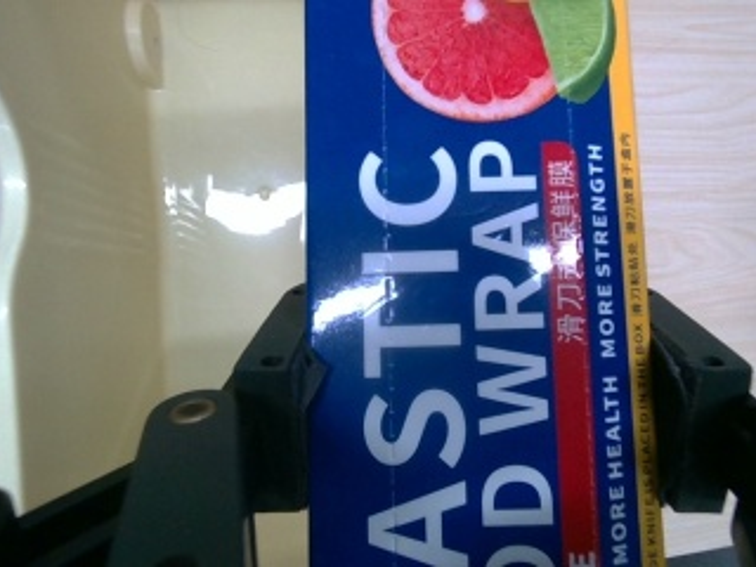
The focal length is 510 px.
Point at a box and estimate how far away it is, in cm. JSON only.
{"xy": [483, 442], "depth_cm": 7.9}
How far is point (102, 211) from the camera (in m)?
0.263
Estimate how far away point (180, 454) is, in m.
0.059
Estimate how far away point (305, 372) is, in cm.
7.9
